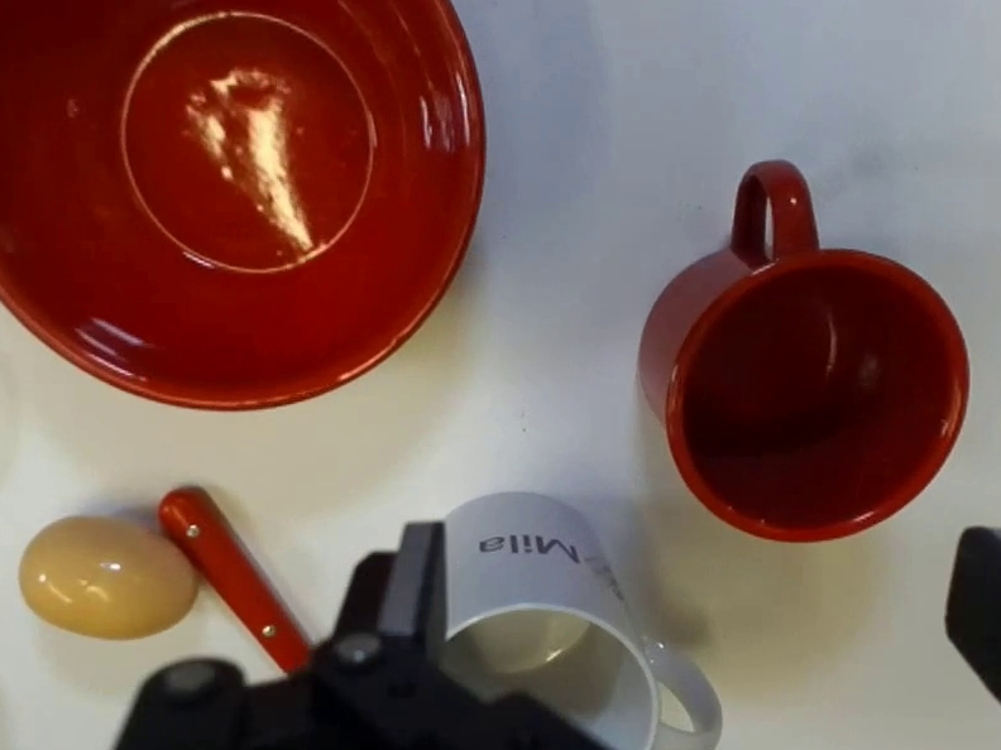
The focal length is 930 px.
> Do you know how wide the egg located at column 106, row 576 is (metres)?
My estimate is 0.043 m.
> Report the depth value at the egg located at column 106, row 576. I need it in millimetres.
Roughly 332 mm.
